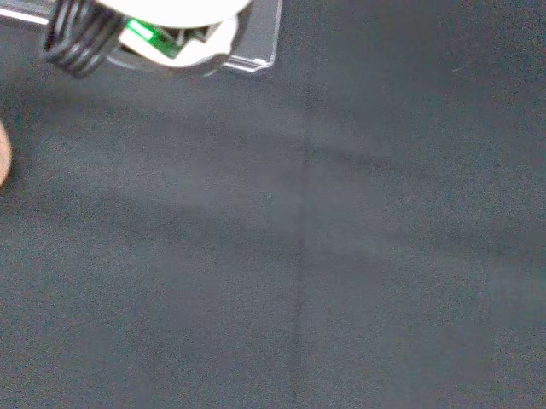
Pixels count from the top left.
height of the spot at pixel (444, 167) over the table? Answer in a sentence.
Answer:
Its height is 0.000 metres.
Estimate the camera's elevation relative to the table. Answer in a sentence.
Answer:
It's 0.290 metres up.
